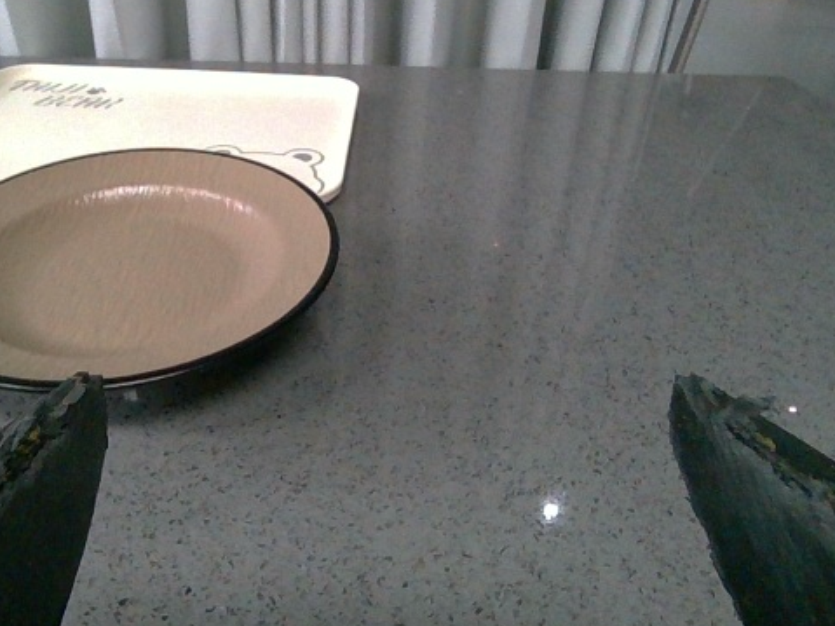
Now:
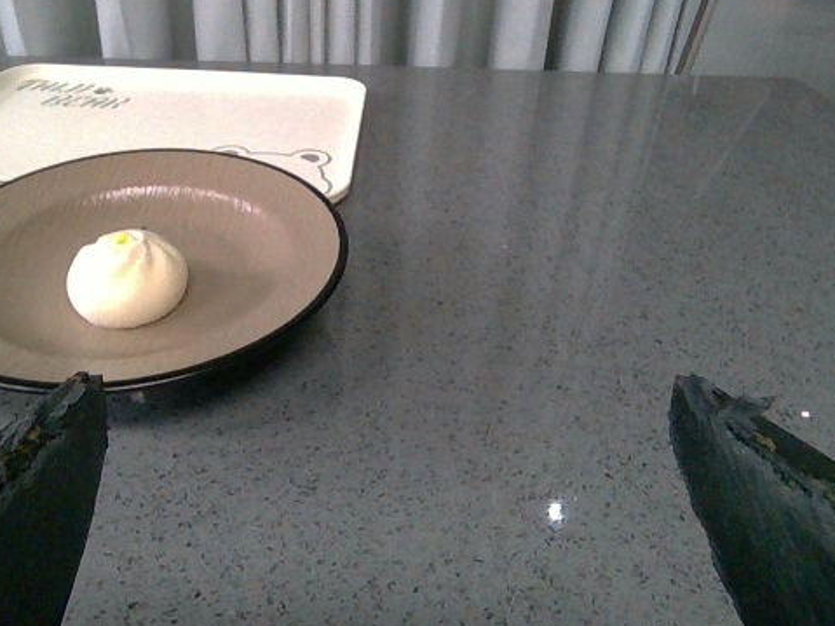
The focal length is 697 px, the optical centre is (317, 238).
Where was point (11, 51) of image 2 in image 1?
[4, 51]
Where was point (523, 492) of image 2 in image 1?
[513, 488]
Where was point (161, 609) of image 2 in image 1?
[151, 605]
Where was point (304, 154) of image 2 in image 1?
[296, 153]
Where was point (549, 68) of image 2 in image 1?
[542, 68]
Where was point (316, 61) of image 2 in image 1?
[309, 61]
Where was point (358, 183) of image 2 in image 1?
[350, 182]
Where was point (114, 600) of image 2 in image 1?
[104, 597]
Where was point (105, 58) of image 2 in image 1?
[98, 58]
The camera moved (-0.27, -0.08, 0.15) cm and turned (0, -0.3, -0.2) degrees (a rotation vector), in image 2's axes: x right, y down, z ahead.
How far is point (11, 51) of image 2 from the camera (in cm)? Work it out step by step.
In image 1: (4, 51)
Lens distortion: small
Without the rotation = (4, 51) rotated by (0, 0.3, 0.2) degrees = (9, 50)
Disparity in x = 9 − 11 = -2 px, too small to triangulate
Depth by eye ≈ 82.2 cm
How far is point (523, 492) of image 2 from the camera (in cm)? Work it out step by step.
In image 1: (513, 488)
Lens distortion: small
Without the rotation = (513, 488) rotated by (0, 0.3, 0.2) degrees = (516, 489)
Disparity in x = 516 − 523 = -7 px, too small to triangulate
Depth by eye ≈ 28.4 cm
